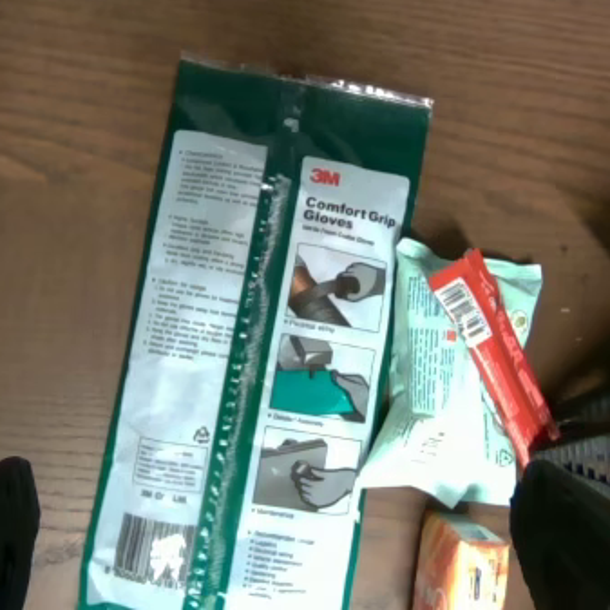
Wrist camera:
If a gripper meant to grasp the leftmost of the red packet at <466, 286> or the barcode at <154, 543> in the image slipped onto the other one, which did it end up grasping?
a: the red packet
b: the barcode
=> a
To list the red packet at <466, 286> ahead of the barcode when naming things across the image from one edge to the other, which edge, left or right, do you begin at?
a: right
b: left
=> a
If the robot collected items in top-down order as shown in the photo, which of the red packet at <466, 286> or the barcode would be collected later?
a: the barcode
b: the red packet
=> a
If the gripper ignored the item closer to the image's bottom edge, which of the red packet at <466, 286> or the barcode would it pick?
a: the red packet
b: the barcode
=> a
